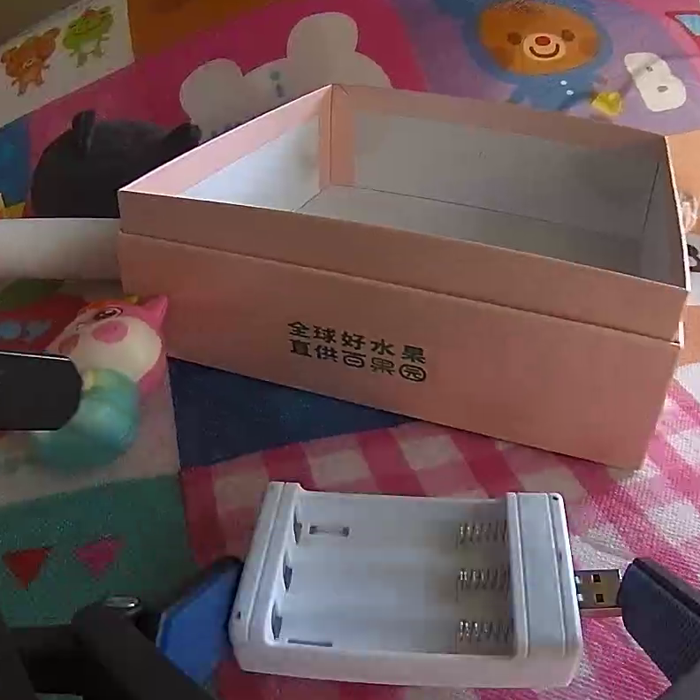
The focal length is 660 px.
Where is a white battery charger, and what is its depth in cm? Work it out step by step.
Pixel: (407, 591)
Edge pixels: (240, 580), (578, 594)
Span in pixels = sqrt((578 - 240)**2 + (594 - 580)**2) = 338 px
True span ~ 6.3 cm
Depth = focal length * true span / span in pixels = 660 * 6.3 / 338 = 12.3 cm
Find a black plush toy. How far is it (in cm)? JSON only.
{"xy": [89, 167], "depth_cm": 28.6}
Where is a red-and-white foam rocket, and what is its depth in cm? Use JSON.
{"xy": [10, 247], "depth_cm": 24.8}
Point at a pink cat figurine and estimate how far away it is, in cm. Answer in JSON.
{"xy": [107, 379], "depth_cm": 18.6}
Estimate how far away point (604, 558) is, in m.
0.183
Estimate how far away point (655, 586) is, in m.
0.111
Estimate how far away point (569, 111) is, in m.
0.409
